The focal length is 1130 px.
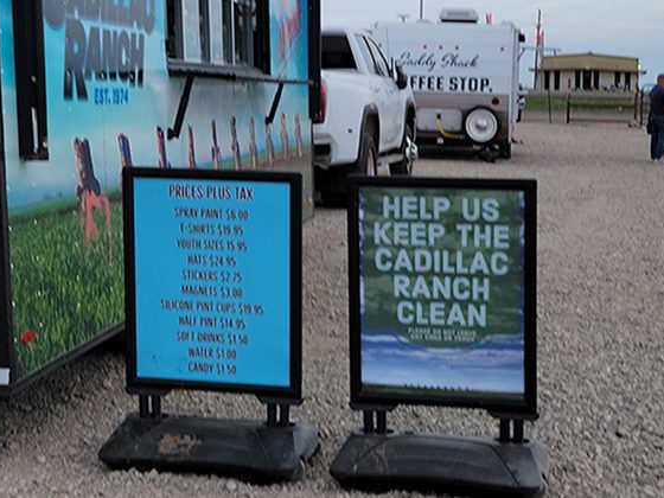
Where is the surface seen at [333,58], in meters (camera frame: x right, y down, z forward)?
(0.02, -2.24, 13.32)

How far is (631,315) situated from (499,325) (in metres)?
3.68

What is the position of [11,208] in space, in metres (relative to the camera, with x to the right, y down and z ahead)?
(-1.20, -0.15, 4.21)

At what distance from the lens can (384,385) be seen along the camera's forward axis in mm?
4482

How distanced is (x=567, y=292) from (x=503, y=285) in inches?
174

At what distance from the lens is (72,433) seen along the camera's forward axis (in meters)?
5.07

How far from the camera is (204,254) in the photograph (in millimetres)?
4608

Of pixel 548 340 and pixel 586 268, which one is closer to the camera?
pixel 548 340

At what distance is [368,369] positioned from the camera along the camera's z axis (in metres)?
4.50

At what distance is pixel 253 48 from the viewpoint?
24.0 ft

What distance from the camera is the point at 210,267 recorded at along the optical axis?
461 centimetres

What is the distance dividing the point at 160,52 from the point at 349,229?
1547 mm

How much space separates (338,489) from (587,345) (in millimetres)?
2959

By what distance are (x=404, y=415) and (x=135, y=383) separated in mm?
1389

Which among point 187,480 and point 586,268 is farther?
point 586,268

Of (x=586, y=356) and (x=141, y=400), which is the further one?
(x=586, y=356)

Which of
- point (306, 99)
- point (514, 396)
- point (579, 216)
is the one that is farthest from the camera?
point (579, 216)

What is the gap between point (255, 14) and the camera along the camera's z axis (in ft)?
24.1

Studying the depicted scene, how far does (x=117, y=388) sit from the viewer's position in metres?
5.81

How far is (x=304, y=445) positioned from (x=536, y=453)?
0.92 metres

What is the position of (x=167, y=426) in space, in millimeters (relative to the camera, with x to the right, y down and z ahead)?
(-676, 730, 4652)

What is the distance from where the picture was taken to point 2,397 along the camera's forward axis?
176 inches

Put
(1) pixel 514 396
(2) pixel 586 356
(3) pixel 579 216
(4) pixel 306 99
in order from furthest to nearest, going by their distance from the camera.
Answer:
(3) pixel 579 216, (4) pixel 306 99, (2) pixel 586 356, (1) pixel 514 396
